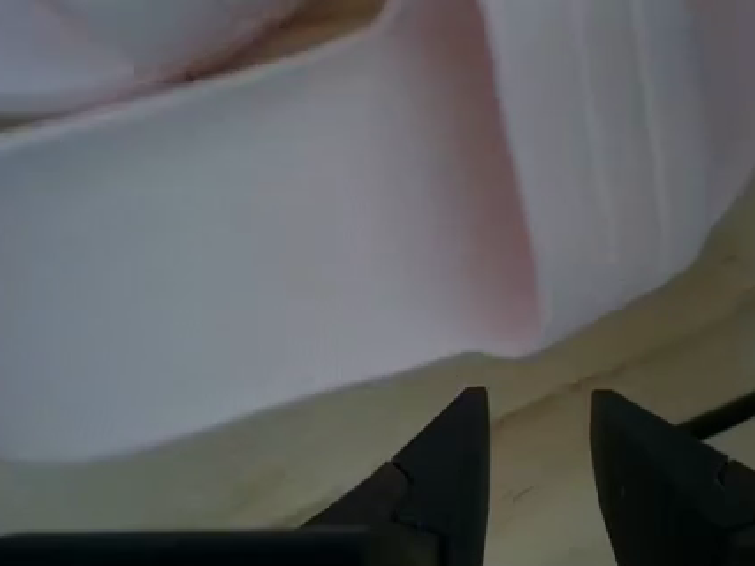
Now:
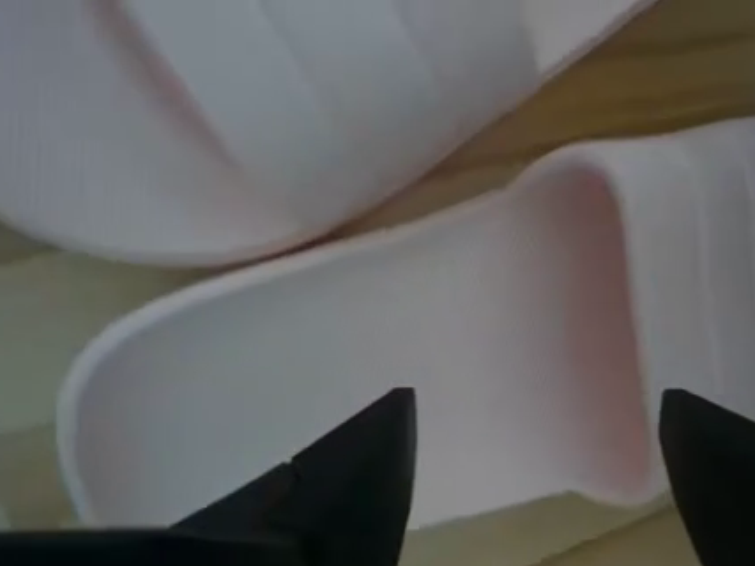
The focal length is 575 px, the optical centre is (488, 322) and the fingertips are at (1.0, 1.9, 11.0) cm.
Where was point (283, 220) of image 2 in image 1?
[117, 61]
